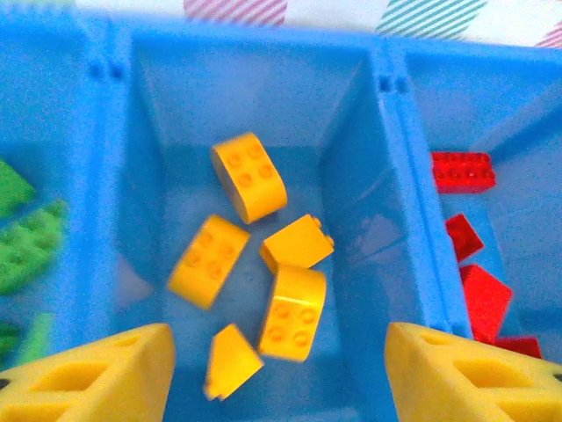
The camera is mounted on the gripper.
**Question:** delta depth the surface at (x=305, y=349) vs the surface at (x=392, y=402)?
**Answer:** 3.5 cm.

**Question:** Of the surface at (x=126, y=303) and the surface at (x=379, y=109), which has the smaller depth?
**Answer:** The surface at (x=126, y=303).

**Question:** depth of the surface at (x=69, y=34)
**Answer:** 17.0 cm.

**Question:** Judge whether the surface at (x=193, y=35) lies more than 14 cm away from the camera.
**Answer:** Yes.

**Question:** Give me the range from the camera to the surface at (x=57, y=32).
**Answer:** 16.9 cm.

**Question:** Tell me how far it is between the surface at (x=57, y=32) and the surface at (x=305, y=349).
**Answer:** 22.1 cm.

